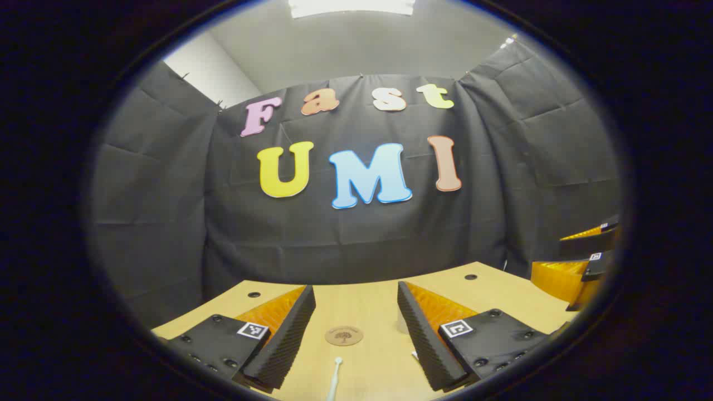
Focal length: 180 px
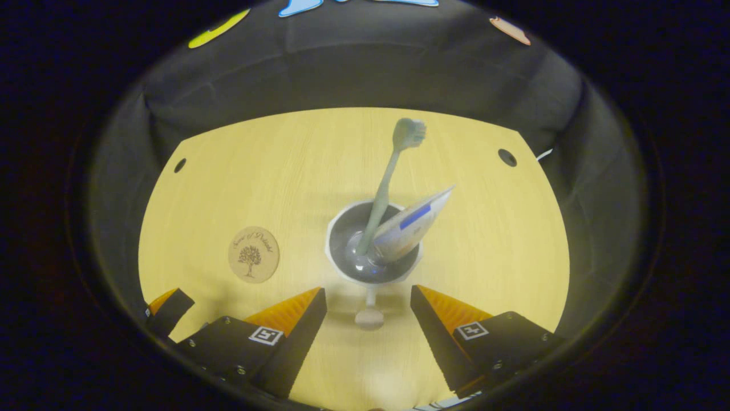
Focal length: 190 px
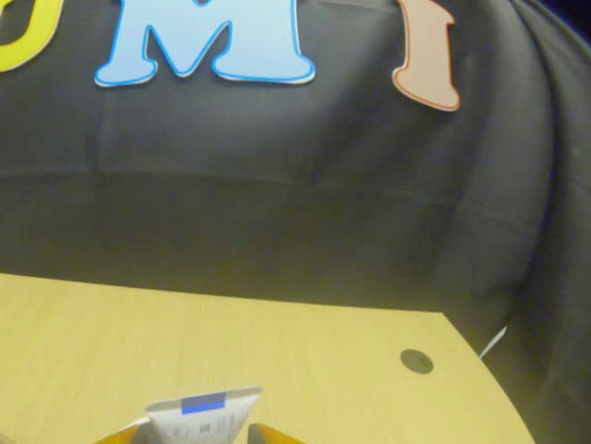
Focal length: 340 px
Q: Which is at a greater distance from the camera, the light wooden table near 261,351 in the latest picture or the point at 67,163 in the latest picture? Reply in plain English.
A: Between the light wooden table near 261,351 in the latest picture and the point at 67,163 in the latest picture, the one lying at greater depth is the point at 67,163 in the latest picture.
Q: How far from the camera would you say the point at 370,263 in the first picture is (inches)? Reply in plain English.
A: The z-distance from the camera to the point at 370,263 in the first picture is 34.6 inches.
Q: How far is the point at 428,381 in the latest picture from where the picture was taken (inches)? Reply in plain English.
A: The point at 428,381 in the latest picture sits 14.2 inches from the camera.
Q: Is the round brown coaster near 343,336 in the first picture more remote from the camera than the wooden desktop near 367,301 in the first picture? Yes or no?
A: no
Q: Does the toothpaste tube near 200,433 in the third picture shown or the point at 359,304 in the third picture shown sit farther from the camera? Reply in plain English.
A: For the toothpaste tube near 200,433 in the third picture shown versus the point at 359,304 in the third picture shown, the deeper object is the point at 359,304 in the third picture shown.
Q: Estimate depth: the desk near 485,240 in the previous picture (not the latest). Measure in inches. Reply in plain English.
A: Relative to the camera, the desk near 485,240 in the previous picture (not the latest) sits at a depth of 9.1 inches.
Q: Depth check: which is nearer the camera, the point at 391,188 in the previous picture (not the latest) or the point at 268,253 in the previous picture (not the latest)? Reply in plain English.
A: Weighing the point at 391,188 in the previous picture (not the latest) against the point at 268,253 in the previous picture (not the latest) for camera distance, the nearer is the point at 268,253 in the previous picture (not the latest).
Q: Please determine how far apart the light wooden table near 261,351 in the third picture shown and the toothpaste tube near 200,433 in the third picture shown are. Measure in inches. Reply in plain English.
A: Measured point to point, the light wooden table near 261,351 in the third picture shown and the toothpaste tube near 200,433 in the third picture shown are 10.9 inches apart.
